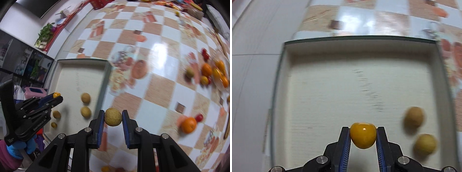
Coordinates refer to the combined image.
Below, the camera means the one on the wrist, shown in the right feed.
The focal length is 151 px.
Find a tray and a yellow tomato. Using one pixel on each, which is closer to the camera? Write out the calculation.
Tray: at (442, 82), depth ~ 17.7 cm
Yellow tomato: at (363, 136), depth ~ 11.1 cm
Depths: 11.1 < 17.7
Closer to the camera: yellow tomato
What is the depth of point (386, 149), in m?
0.092
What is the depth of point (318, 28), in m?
0.222
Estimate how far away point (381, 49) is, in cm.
20.2
